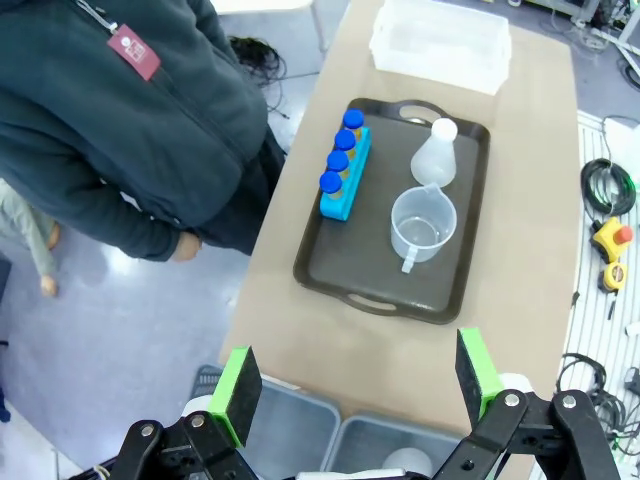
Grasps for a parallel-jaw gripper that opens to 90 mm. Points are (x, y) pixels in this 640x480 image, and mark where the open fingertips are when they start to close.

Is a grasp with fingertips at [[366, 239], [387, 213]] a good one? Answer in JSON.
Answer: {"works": false, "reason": "misses"}

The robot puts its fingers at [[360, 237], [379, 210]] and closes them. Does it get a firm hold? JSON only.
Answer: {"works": false, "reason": "misses"}

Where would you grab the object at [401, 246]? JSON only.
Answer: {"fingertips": [[385, 231], [422, 261]]}

